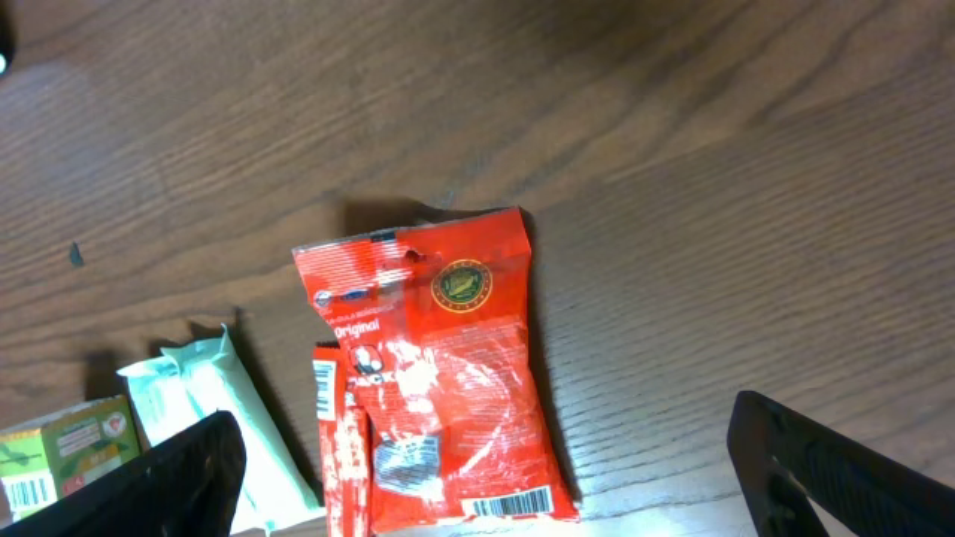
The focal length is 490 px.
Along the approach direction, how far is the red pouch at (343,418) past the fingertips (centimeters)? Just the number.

13.8

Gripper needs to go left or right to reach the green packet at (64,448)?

left

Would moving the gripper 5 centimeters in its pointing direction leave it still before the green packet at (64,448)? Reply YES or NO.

YES.

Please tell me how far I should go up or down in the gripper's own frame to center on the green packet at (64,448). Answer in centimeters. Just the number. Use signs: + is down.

13.8

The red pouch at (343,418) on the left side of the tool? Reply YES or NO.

YES.

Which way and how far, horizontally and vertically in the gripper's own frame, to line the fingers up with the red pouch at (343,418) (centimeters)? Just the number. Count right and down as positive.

-7.3, 11.8

